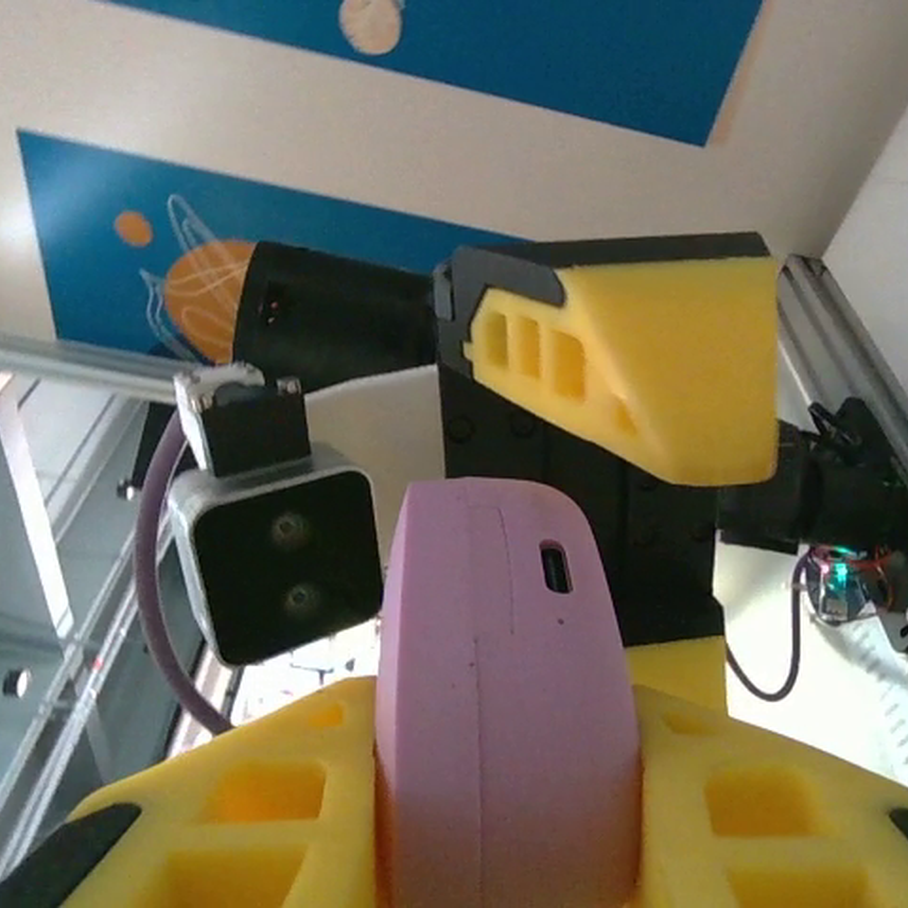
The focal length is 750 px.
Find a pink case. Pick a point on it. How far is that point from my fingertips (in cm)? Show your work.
Where the fingertips would meet: pixel (512, 719), depth: about 9.4 cm
Pink case: pixel (507, 736), depth: about 7.0 cm
Forward = object depth - fingertip depth = 7.0 - 9.4 = -2.4 cm
Right of the fingertips: about -0.1 cm
Down from the fingertips: about -0.7 cm
Total distance = sqrt(forward^2 + right^2 + down^2) = sqrt((-2.4)^2 + (-0.1)^2 + (-0.7)^2) = 2.5 cm
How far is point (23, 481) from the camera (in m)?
3.73
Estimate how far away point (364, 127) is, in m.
0.66
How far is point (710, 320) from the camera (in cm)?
9.9
